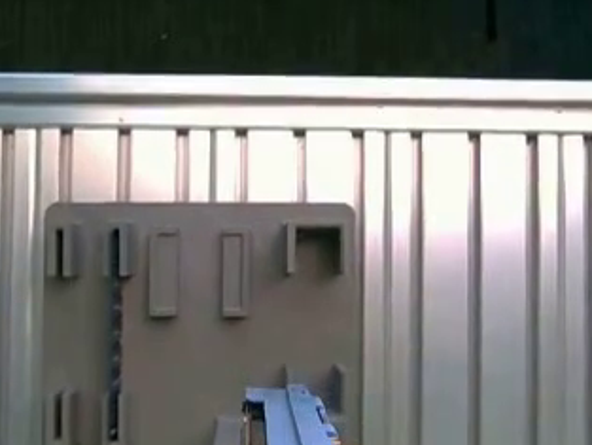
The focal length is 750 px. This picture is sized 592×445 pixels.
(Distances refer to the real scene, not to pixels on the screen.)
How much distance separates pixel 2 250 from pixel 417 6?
1022 mm

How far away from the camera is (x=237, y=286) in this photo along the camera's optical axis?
19.16 inches

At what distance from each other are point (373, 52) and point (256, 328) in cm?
93.0

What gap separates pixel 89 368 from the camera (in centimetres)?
48.2

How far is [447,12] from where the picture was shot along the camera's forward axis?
134.6cm

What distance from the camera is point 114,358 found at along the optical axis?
0.479m

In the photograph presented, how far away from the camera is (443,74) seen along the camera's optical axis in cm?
133.9

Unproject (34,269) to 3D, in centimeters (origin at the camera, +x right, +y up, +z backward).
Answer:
(-17.5, -3.2, -49.3)

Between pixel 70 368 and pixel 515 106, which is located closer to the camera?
pixel 70 368

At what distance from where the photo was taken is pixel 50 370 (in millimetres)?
481

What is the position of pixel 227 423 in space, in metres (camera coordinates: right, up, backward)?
(-0.044, -0.128, -0.473)

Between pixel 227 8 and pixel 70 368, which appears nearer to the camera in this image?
pixel 70 368

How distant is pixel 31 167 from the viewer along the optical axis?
499 millimetres

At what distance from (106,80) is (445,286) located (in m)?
0.268

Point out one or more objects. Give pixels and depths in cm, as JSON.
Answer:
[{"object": "grey moulded holder", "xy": [199, 356], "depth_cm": 48.7}, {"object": "slatted tabletop", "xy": [560, 320], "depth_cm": 51.6}]

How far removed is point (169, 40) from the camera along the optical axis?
1311 millimetres

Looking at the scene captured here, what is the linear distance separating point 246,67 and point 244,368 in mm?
905

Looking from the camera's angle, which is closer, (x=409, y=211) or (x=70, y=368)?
(x=70, y=368)
